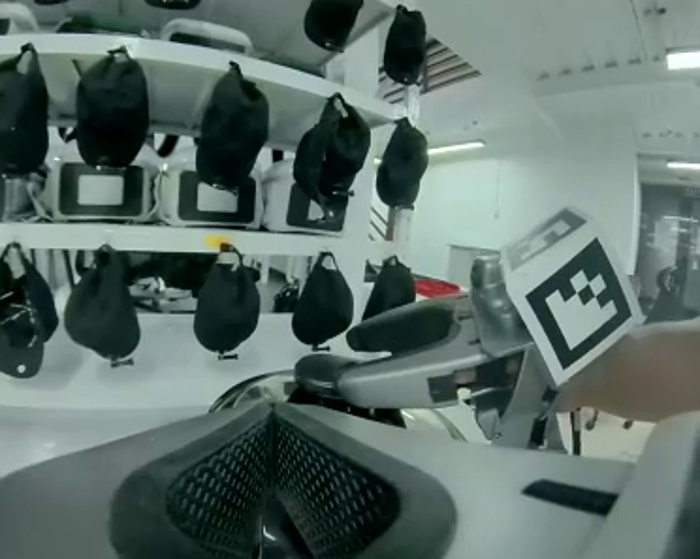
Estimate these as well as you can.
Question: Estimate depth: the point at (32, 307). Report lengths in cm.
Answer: It's about 34.0 cm away.

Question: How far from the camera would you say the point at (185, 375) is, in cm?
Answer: Roughly 66.1 cm from the viewpoint.

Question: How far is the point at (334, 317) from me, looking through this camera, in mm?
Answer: 701 mm from the camera.

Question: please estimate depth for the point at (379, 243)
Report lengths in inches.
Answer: The depth is 33.9 in.

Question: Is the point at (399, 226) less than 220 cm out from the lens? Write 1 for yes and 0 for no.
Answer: 1

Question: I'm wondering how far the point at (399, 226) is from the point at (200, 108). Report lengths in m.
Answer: Roughly 0.751 m.

